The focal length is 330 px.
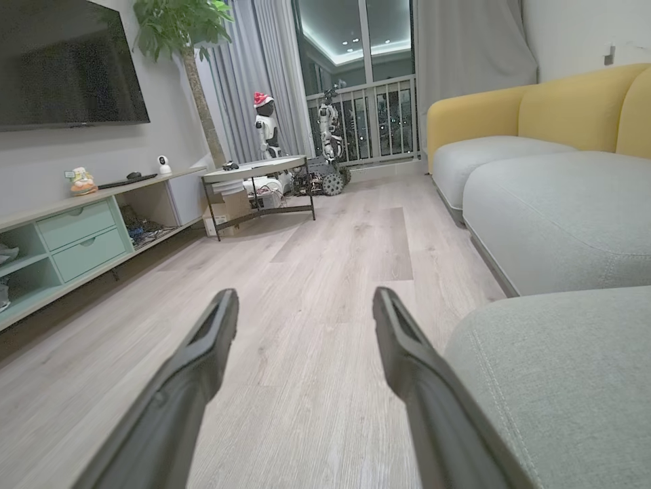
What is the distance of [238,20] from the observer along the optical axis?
3282 millimetres

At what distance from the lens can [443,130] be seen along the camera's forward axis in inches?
103.98

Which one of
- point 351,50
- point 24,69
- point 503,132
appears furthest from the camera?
point 351,50

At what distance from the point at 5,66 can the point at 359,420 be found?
2.079 meters

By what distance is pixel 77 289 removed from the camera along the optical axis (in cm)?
187.3

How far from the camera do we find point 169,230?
209.4 cm

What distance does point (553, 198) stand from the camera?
901 millimetres

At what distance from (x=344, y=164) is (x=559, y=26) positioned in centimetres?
200.8

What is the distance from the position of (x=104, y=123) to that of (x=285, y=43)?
2138 millimetres

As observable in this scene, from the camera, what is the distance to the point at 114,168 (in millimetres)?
2081

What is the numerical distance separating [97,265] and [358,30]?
342.0cm

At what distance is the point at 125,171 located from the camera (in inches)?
84.93

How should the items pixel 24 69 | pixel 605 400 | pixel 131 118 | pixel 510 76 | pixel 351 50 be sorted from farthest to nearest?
pixel 351 50 → pixel 510 76 → pixel 131 118 → pixel 24 69 → pixel 605 400

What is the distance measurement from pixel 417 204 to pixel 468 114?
80.2 cm

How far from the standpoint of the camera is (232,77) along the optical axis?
11.185 ft

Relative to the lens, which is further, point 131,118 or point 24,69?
point 131,118

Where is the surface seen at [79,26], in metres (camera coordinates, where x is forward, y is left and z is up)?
(1.822, 1.427, 1.268)

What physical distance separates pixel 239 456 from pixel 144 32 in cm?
290.1

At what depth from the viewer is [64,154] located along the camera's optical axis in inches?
68.85

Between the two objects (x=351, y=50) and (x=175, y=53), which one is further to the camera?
(x=351, y=50)

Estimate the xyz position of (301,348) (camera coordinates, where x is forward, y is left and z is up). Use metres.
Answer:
(1.035, 0.074, -0.317)

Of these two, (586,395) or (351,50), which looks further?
(351,50)

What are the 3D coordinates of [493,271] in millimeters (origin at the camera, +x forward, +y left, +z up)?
(1304, -624, -101)
